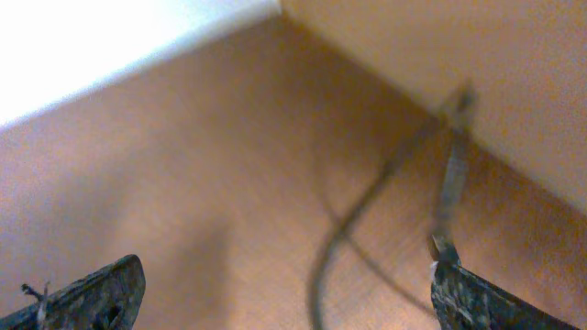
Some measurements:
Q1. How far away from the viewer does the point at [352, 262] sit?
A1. about 253 mm

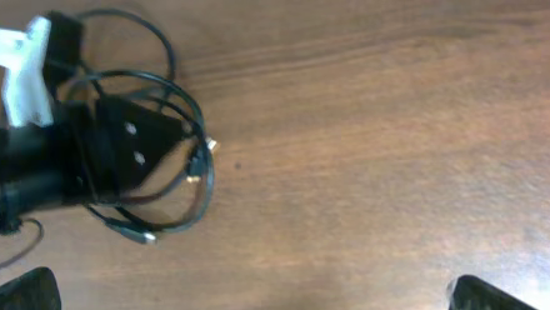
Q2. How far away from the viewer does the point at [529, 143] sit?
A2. about 345 mm

